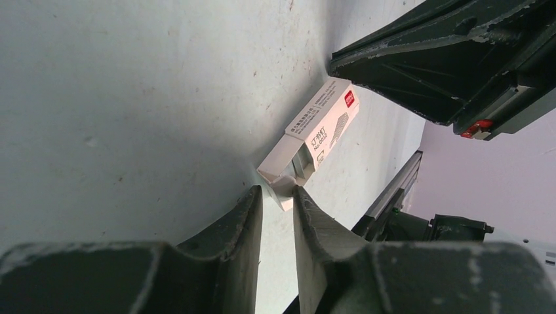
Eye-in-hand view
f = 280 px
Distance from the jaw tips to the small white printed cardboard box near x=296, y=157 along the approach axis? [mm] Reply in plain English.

The forward offset of the small white printed cardboard box near x=296, y=157 from the gripper's fingertips along the tool axis is 17 millimetres.

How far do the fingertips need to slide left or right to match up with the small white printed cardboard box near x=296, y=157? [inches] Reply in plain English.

Measured sideways from the fingers, the position of the small white printed cardboard box near x=296, y=157 is 0.4 inches to the right.

